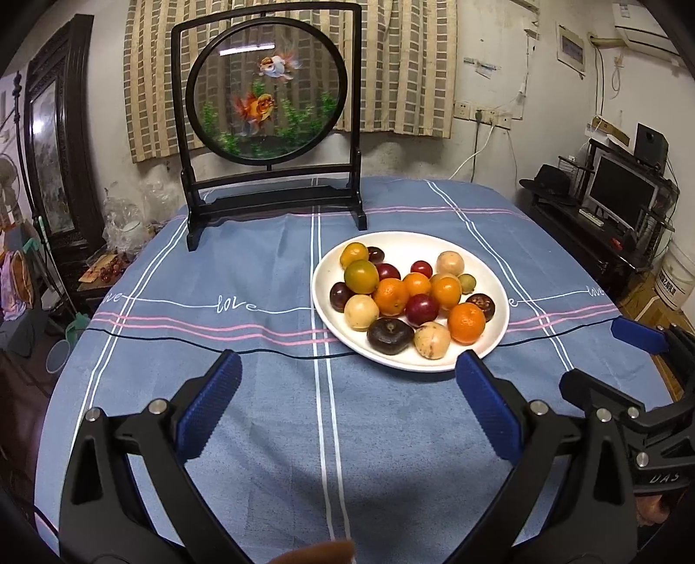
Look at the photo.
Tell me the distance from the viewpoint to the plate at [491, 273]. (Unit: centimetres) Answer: approximately 34.7 cm
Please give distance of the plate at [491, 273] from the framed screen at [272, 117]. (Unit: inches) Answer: approximately 17.9 in
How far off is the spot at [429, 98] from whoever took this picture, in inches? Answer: approximately 33.8 in
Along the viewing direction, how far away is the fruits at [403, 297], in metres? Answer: approximately 0.301 m
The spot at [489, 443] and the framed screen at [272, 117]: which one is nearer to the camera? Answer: the spot at [489, 443]
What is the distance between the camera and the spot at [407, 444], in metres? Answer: approximately 0.202 m
